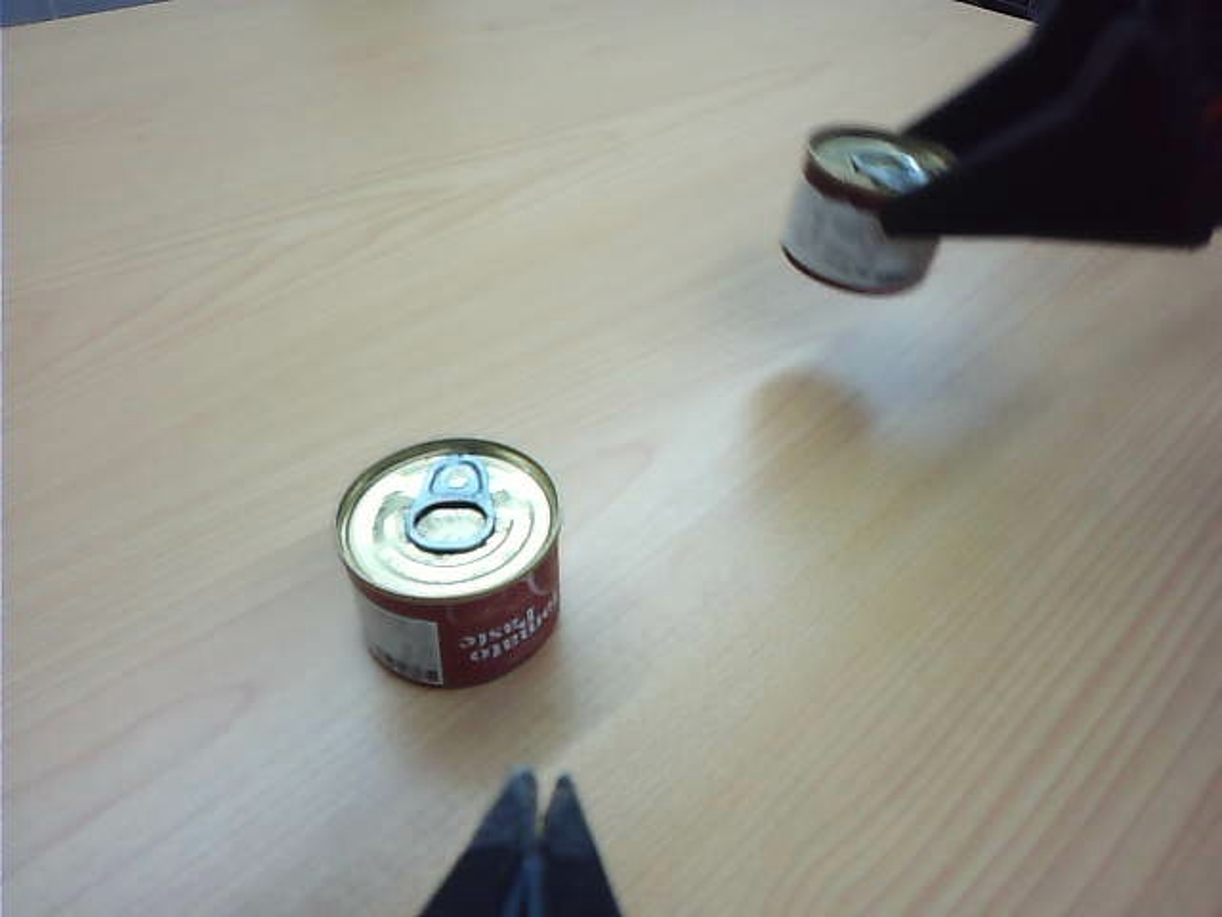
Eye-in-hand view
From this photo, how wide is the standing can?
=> about 2.0 inches
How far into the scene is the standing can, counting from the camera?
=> about 8.0 inches
